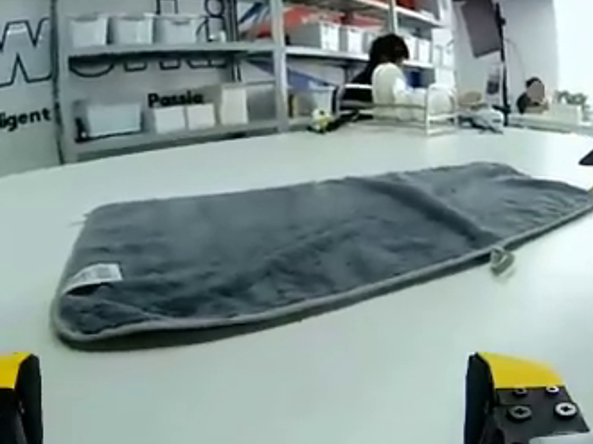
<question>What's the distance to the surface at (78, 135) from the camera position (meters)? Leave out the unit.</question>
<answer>2.06</answer>
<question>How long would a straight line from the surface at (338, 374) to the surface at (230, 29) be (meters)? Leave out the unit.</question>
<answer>3.23</answer>
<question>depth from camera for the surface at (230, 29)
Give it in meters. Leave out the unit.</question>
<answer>2.88</answer>
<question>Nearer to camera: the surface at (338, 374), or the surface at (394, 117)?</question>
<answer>surface at (338, 374)</answer>
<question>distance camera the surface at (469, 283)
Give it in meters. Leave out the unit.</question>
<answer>0.28</answer>
